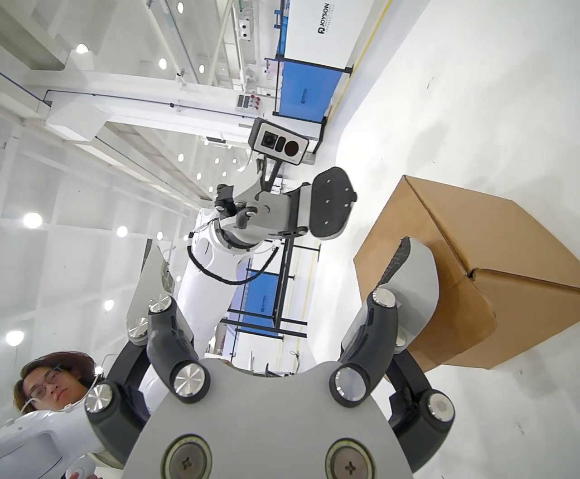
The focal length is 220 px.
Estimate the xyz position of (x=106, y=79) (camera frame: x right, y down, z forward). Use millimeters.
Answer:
(-2156, -2027, 2566)

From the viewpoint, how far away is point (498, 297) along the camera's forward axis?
0.265 ft

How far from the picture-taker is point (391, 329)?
70mm

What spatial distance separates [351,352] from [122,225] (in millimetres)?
4661

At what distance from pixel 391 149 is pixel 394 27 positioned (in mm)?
2435

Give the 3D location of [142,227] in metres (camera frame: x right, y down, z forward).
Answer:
(-2.653, -0.221, 4.234)

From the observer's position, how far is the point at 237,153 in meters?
5.256

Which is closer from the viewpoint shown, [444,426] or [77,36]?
[444,426]

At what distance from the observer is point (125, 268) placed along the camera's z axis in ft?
12.899

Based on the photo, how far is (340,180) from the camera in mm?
181

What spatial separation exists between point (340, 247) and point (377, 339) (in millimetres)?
398

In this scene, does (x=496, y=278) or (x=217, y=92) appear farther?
(x=217, y=92)

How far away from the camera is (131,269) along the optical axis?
405.2 cm

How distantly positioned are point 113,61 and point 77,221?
2.364 metres

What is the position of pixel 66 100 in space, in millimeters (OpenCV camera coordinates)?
(-2475, -1641, 2368)

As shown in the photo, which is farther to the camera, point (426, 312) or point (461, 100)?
point (461, 100)

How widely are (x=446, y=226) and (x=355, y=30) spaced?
3.590m

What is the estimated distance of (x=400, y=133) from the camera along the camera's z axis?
28.4 centimetres

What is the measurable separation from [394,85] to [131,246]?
4.720 metres

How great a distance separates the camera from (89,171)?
315.6cm

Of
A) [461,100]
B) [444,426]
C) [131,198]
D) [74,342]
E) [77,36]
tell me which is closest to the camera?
[444,426]

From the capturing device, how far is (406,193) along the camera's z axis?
4.83 inches

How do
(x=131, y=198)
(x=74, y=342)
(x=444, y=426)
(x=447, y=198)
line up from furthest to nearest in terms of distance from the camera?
1. (x=131, y=198)
2. (x=74, y=342)
3. (x=447, y=198)
4. (x=444, y=426)
